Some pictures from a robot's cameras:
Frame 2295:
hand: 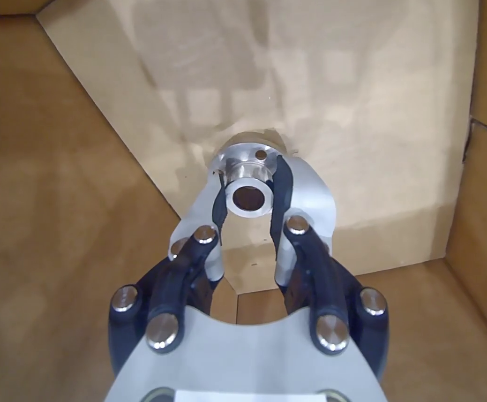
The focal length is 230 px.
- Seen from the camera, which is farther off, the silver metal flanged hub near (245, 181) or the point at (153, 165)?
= point at (153, 165)
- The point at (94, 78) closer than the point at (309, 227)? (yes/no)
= no
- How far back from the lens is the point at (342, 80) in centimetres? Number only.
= 11.2
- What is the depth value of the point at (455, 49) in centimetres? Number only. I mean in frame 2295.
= 9.6
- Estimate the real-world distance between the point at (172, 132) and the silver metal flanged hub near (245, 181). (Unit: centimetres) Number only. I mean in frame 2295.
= 6.1
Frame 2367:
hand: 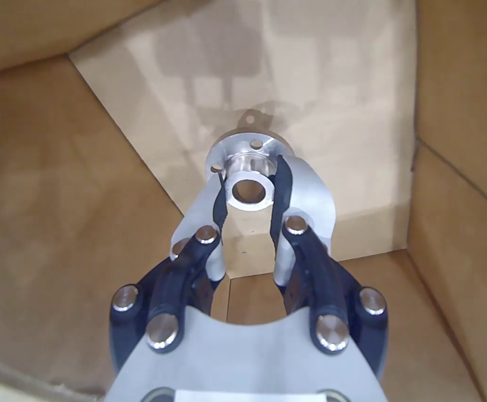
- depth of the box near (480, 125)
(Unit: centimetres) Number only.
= 9.6
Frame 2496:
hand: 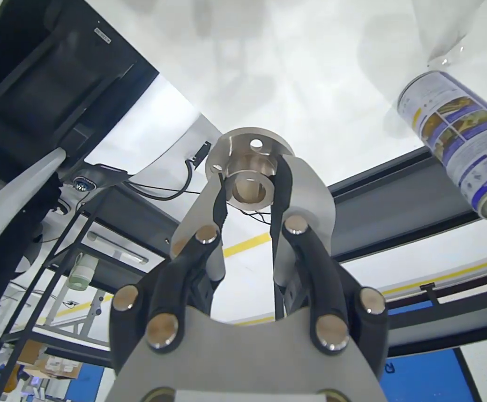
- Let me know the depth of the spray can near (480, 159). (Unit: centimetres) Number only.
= 15.0
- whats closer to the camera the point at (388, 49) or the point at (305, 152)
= point at (388, 49)
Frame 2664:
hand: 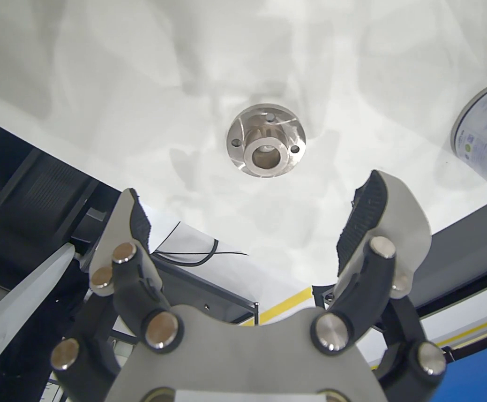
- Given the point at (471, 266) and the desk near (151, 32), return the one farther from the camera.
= point at (471, 266)
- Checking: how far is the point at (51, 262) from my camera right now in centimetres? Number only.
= 47.2
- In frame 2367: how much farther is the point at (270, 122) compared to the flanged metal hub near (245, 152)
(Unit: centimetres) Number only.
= 3.8
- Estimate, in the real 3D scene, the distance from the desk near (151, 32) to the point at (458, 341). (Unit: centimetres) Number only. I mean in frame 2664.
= 288.7
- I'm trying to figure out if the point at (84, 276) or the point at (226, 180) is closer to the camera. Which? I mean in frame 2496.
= point at (226, 180)
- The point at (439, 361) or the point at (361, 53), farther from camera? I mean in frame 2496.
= point at (439, 361)
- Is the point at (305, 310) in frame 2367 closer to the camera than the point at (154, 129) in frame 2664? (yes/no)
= yes
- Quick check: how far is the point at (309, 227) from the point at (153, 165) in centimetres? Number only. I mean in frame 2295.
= 12.1
